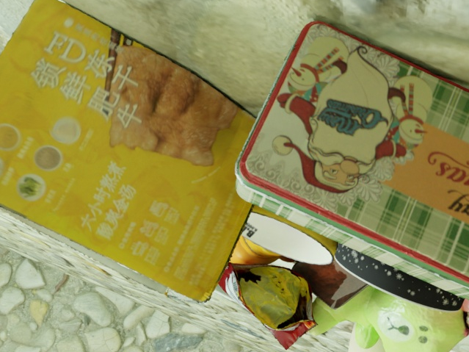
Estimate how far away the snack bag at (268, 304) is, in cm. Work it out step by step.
Endpoints: (229, 262), (305, 333)
True size: about 12.4 cm
Size in pixels = sqrt((305 - 229)^2 + (333 - 262)^2) = 104 px
Focal length: about 670 px
Distance from the camera = focal length * true size / size in pixels = 670 * 12.4 / 104 = 79.9 cm
